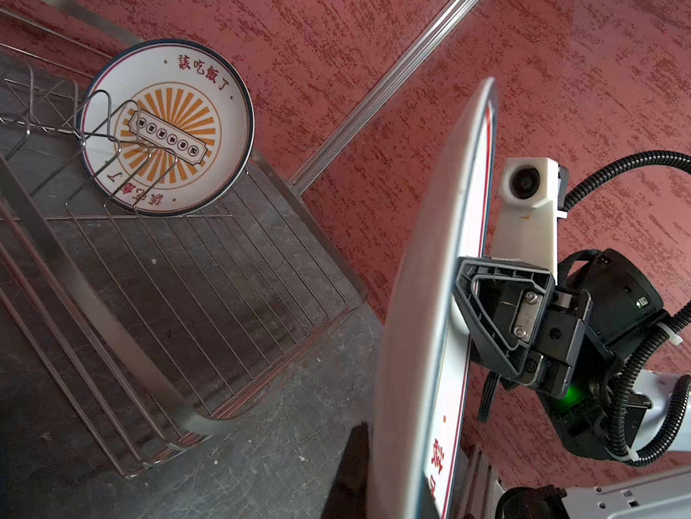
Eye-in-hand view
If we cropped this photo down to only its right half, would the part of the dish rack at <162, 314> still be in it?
no
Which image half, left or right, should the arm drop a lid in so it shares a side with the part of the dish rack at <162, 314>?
left
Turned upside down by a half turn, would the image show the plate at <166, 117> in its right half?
yes
